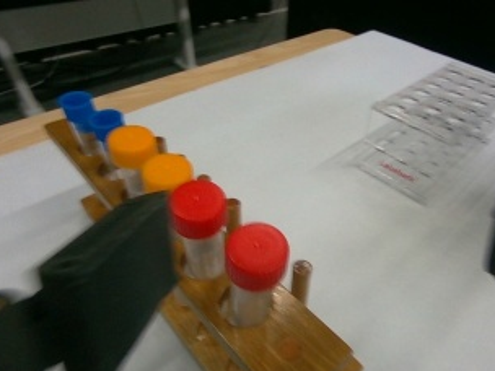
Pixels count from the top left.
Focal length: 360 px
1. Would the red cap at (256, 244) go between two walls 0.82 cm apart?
No.
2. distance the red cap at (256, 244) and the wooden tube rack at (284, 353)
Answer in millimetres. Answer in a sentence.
As the crow flies, the red cap at (256, 244) to the wooden tube rack at (284, 353) is 48 mm.
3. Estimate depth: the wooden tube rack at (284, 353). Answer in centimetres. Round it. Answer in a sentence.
The estimated depth of the wooden tube rack at (284, 353) from the camera is 14 cm.
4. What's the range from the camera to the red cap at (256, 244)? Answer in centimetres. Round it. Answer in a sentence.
The camera is separated from the red cap at (256, 244) by 12 cm.
